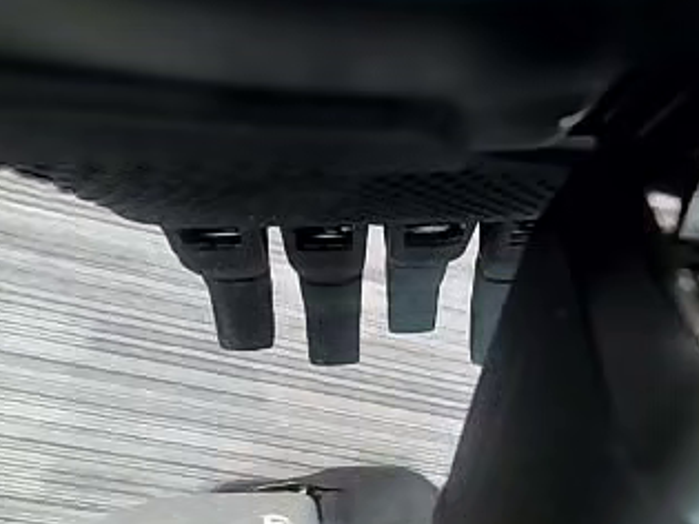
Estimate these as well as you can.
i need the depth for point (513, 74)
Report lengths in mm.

The depth is 56 millimeters.

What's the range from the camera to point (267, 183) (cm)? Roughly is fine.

Roughly 8 centimeters from the viewpoint.

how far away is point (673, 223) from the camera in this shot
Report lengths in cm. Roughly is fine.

Approximately 6 centimeters.

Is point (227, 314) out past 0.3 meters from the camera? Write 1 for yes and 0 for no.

0

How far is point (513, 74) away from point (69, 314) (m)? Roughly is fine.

Roughly 0.53 meters in a straight line.

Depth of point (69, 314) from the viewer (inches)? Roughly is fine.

21 inches, roughly.

